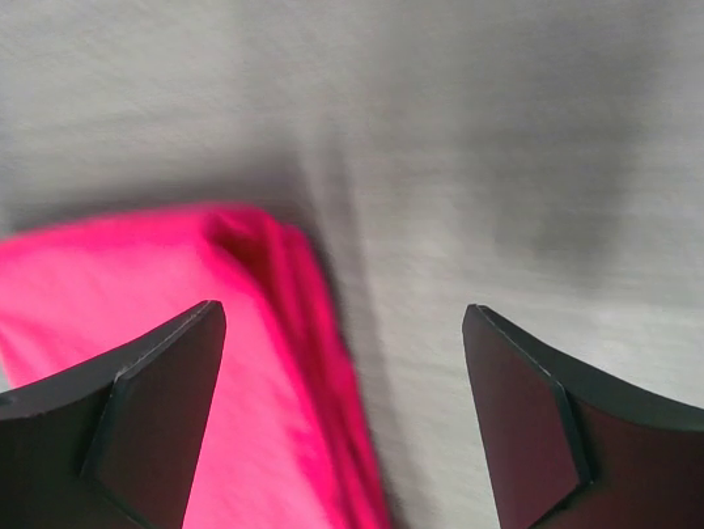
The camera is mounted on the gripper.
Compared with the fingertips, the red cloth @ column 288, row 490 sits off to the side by 0.023 m left.
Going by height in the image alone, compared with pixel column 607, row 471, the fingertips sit higher.
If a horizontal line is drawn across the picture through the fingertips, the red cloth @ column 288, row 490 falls below it.
